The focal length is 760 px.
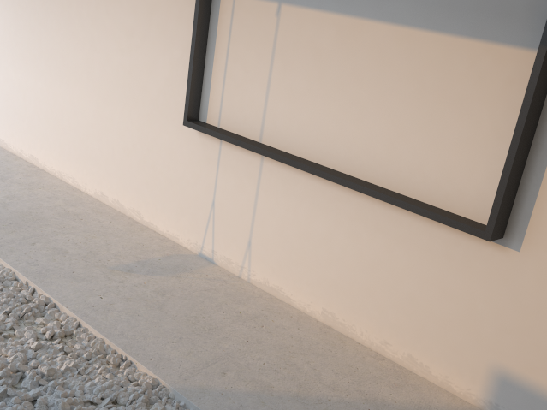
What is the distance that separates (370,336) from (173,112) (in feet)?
5.97

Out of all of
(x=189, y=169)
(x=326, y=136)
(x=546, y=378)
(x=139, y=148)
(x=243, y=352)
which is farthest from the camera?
(x=139, y=148)

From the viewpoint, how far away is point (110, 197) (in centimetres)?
514

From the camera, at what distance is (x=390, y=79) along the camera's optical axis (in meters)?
3.46

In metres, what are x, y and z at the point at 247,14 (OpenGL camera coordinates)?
(-0.14, 0.96, -4.02)

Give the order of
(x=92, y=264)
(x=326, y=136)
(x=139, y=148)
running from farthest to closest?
(x=139, y=148) → (x=92, y=264) → (x=326, y=136)

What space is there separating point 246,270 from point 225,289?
207 millimetres

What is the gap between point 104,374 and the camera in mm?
3120

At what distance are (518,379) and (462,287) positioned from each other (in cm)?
45

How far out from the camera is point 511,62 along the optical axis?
307cm

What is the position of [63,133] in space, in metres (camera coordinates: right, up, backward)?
(-1.51, 0.51, -5.46)

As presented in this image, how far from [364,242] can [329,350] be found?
0.54m

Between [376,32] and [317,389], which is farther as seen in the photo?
[376,32]

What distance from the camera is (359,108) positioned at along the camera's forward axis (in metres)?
3.59

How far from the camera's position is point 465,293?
3312 mm

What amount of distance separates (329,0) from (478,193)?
3.76 ft

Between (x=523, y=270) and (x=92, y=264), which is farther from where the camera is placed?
(x=92, y=264)

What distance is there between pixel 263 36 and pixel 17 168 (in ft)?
8.58

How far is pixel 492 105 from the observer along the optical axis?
3.14m

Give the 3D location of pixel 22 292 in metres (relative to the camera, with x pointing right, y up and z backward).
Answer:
(-1.28, -0.44, -3.76)

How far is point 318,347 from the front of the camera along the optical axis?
362 cm

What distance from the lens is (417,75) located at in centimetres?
336

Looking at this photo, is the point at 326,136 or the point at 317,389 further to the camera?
the point at 326,136
